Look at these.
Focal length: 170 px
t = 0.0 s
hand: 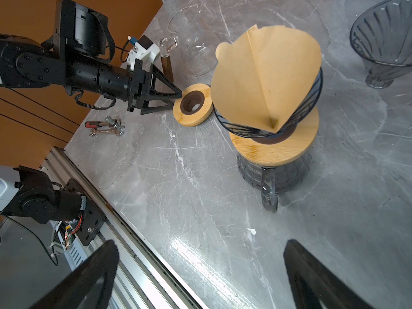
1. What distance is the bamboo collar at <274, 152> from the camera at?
19.0 cm
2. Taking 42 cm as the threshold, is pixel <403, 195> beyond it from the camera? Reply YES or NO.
NO
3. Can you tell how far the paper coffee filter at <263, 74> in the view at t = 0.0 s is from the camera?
17.9 cm
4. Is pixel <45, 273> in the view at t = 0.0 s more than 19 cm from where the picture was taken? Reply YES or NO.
YES
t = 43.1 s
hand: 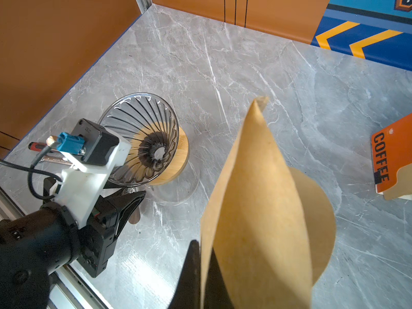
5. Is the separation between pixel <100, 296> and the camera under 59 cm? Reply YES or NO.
YES
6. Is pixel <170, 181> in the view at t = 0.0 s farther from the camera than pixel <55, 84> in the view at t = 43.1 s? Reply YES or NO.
NO
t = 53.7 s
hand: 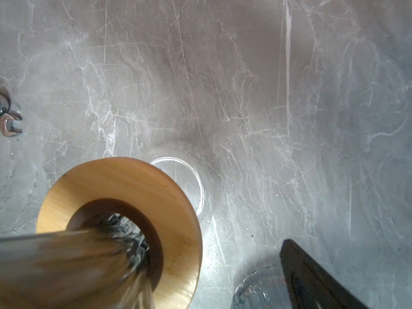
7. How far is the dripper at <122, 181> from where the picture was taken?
9.4 cm
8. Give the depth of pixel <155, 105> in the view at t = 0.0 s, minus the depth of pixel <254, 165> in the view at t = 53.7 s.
20.9 cm
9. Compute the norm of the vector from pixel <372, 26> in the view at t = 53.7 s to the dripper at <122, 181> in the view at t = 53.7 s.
27.1 cm
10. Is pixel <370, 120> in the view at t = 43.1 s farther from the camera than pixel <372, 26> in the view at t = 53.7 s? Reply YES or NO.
YES
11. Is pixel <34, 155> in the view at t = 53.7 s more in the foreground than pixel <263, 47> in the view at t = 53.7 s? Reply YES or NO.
NO
